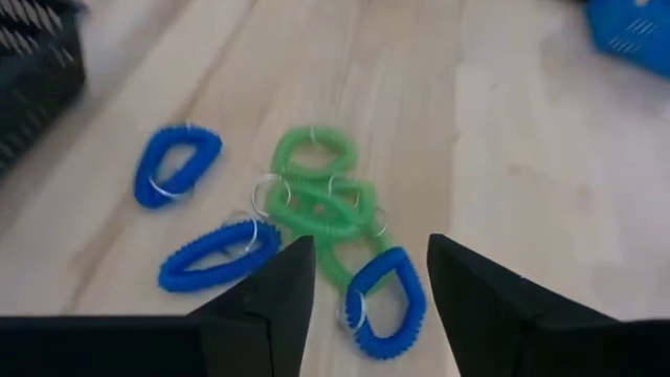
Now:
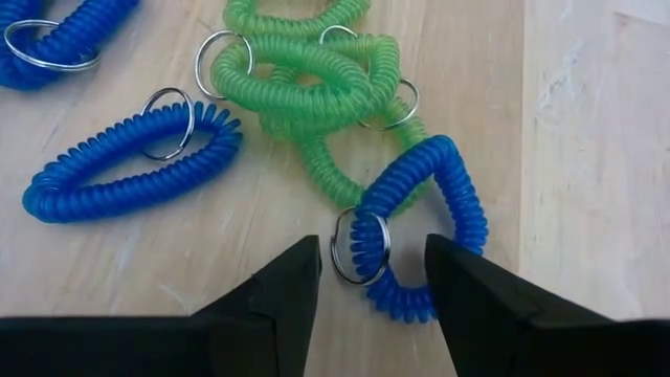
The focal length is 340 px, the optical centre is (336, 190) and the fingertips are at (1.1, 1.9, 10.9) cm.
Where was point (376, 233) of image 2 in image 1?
[358, 302]
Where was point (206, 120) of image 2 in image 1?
[263, 232]
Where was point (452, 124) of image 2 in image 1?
[407, 236]
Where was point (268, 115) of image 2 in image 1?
[298, 231]
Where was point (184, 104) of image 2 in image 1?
[250, 222]
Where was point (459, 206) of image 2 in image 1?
[409, 288]
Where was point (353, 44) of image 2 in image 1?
[347, 185]
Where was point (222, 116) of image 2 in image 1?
[271, 229]
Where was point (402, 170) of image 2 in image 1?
[375, 266]
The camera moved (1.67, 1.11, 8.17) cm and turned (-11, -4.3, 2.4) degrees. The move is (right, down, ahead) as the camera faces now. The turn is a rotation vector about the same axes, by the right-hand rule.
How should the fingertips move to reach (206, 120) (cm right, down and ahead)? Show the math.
In image 1: (263, 232)
Lens distortion: small
With the camera's turn undone = (263, 232) rotated by (11, 4.3, -2.4) degrees = (290, 169)
Shift in x = 290 - 206 = 84 px
Pixels from centre = 290 - 336 = -46 px
Depth = (focal length * move right - pixels from centre * move ahead) / shift = (340 * 1.67 - (-46) * 8.17) / 84 = (567.8 - (-375.82)) / 84 = 943.62 / 84 = 11.2 cm
Right of the camera = (x - centre x) * depth / focal length = (206 - 336) * 11.2 / 340 = -4.3 cm
Down from the camera = (y - centre y) * depth / focal length = (120 - 190) * 11.2 / 340 = -2.3 cm
From the fingertips = (right, down, depth) - fingertips = (-4.3, -2.3, 11.2) - (1.1, 1.9, 10.9) = (-5.4, -4.2, 0.3) cm
Is that point where the fingertips would close? no
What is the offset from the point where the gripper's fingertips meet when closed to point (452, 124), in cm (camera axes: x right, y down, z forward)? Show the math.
In image 1: (407, 236)
Lens distortion: small
With the camera's turn undone = (407, 236) rotated by (11, 4.3, -2.4) degrees = (434, 167)
Shift in y = 167 - 124 = 43 px
Pixels from centre = 167 - 190 = -23 px
Depth = (focal length * move down - pixels from centre * move ahead) / shift = (340 * 1.11 - (-23) * 8.17) / 43 = (377.4 - (-187.91)) / 43 = 565.31 / 43 = 13.1 cm
Right of the camera = (x - centre x) * depth / focal length = (452 - 336) * 13.1 / 340 = 4.5 cm
Down from the camera = (y - centre y) * depth / focal length = (124 - 190) * 13.1 / 340 = -2.5 cm
From the fingertips = (right, down, depth) - fingertips = (4.5, -2.5, 13.1) - (1.1, 1.9, 10.9) = (3.4, -4.4, 2.2) cm
Is that point where the fingertips would close? no
